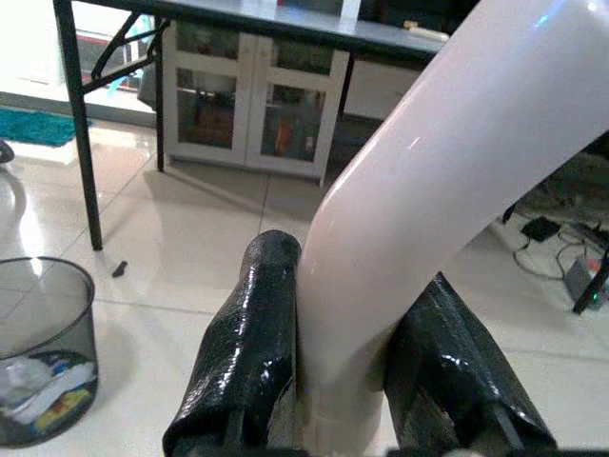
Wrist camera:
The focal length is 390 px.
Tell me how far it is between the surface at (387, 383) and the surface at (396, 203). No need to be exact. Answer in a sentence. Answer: distance from the surface at (387, 383) to the surface at (396, 203) is roughly 4 centimetres
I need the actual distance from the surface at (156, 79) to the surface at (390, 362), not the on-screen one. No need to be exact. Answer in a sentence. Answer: The surface at (390, 362) lies at a distance from the surface at (156, 79) of about 140 centimetres.
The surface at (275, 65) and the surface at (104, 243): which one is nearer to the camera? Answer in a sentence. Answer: Between the surface at (275, 65) and the surface at (104, 243), the one closer to the camera is the surface at (104, 243).
